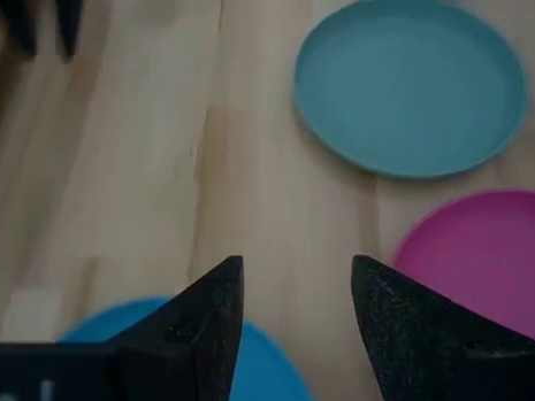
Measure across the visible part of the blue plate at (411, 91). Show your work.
Actual size ≈ 19.3 cm
Opposite edges: (293, 89), (526, 89)
Size in pixels = 526 - 293 = 233 px
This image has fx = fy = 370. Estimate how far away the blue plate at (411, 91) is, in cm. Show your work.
Distance = focal length * actual size / size in pixels = 370 * 19.3 / 233 = 30.6 cm
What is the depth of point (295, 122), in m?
0.322
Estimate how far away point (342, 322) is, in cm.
25.7
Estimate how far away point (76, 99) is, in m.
0.344
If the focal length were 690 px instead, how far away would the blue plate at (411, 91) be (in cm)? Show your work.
Distance = focal length * actual size / size in pixels = 690 * 19.3 / 233 = 57.2 cm
